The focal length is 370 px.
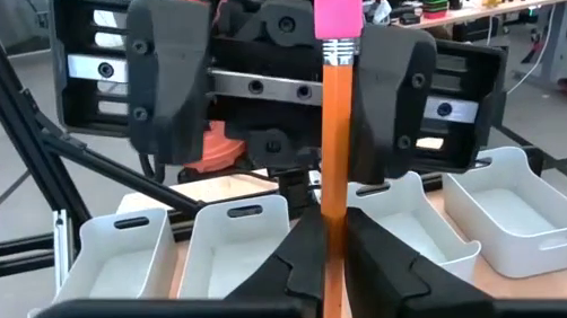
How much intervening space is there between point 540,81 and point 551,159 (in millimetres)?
1208

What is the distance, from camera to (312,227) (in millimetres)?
90

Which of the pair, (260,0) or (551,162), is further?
(551,162)

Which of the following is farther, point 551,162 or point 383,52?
point 551,162

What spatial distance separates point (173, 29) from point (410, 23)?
229.6cm

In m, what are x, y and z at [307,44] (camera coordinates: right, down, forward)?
(0.010, -0.048, 0.152)

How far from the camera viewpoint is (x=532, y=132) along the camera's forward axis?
7.722 feet

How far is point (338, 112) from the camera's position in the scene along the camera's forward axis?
9.0 centimetres

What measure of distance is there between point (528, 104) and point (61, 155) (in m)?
3.110

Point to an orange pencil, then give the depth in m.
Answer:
[332,170], 0.094 m

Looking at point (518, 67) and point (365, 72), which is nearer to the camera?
point (365, 72)

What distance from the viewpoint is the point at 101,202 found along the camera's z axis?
234.6 cm

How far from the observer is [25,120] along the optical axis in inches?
19.57

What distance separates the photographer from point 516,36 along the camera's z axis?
152.47 inches

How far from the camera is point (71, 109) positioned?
155mm

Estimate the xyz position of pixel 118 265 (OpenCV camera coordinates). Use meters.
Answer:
(-0.267, 0.173, 0.596)

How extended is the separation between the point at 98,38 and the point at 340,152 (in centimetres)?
12.0

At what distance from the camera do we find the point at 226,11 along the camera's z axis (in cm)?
15.6
